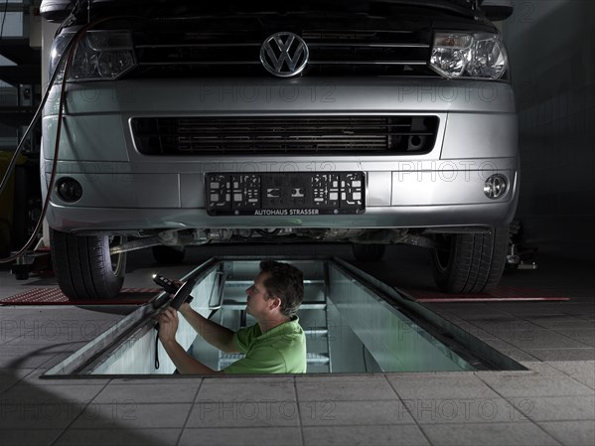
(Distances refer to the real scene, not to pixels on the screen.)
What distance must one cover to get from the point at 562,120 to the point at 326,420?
249 inches

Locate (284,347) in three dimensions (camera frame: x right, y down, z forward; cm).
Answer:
(-5, 49, 246)

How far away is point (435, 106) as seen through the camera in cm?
225

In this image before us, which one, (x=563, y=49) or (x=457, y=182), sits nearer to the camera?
(x=457, y=182)

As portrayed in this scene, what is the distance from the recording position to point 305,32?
2.24 meters

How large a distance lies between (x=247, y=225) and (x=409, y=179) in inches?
24.5

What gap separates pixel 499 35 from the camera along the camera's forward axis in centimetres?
240

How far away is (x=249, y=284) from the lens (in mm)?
6261

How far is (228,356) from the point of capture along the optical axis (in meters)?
5.83

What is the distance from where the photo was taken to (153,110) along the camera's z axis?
7.21ft

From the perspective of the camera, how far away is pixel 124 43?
7.34ft

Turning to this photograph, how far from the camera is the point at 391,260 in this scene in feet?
21.3

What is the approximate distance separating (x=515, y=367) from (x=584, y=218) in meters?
4.90

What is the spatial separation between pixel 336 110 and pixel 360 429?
1140mm

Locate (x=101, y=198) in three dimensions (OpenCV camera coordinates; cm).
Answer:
(-72, -9, 229)

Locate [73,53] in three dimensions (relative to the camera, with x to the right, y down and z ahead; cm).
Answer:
(-83, -63, 228)

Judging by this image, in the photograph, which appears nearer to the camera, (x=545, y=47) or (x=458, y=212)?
(x=458, y=212)

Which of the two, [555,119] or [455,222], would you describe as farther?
[555,119]

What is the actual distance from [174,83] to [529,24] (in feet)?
22.7

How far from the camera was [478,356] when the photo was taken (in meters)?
2.35

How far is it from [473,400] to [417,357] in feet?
4.13

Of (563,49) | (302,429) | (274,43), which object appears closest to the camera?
(302,429)

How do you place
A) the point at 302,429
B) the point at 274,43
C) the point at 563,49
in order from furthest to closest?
the point at 563,49, the point at 274,43, the point at 302,429
